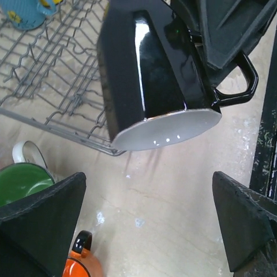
1. How far are the gripper fingertips from the black cup at x=147, y=75?
approximately 6.5 cm
